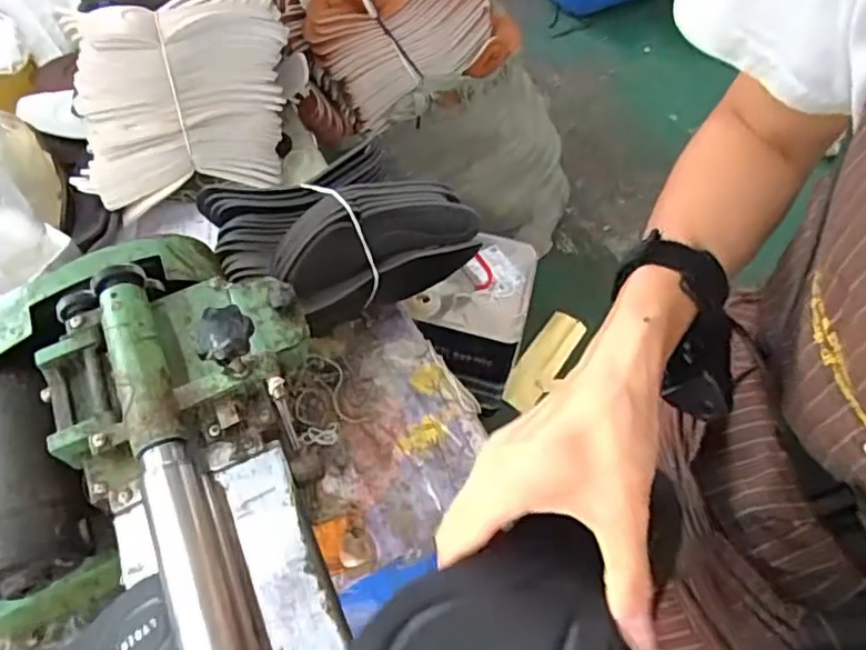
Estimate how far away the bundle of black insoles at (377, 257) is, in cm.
69.3
